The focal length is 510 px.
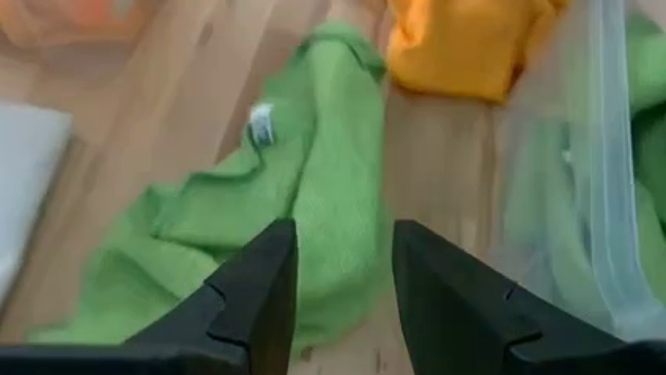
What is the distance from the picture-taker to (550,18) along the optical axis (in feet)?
1.25

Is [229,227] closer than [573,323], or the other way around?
[573,323]

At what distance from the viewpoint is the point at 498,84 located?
0.39 meters

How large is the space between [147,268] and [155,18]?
0.663ft

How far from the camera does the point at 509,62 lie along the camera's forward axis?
15.44 inches

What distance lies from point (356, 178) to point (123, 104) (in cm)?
17.5

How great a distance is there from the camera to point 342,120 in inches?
11.23

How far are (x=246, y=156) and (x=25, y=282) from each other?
0.454 ft

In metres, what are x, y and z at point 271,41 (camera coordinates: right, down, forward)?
(-0.047, -0.111, 0.382)

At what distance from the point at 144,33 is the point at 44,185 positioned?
139 mm

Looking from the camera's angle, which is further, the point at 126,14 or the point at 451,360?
the point at 126,14

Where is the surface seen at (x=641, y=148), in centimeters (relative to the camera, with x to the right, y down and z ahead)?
(14.6, -1.9, 24.8)

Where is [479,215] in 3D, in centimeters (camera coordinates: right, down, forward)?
(9.8, 1.8, 35.0)

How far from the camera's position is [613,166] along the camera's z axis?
18.8 cm

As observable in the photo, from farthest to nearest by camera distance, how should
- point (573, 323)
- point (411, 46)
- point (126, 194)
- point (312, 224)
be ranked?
1. point (411, 46)
2. point (126, 194)
3. point (312, 224)
4. point (573, 323)

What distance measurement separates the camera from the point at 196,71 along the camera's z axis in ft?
1.17

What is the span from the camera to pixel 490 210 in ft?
1.16

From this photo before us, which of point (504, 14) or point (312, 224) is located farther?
point (504, 14)

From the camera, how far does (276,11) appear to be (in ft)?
1.30

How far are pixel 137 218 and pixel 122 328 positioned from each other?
64mm

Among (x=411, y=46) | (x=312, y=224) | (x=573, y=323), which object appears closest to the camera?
(x=573, y=323)

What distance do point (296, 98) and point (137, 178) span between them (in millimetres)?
111

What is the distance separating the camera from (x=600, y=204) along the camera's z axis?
0.18 meters
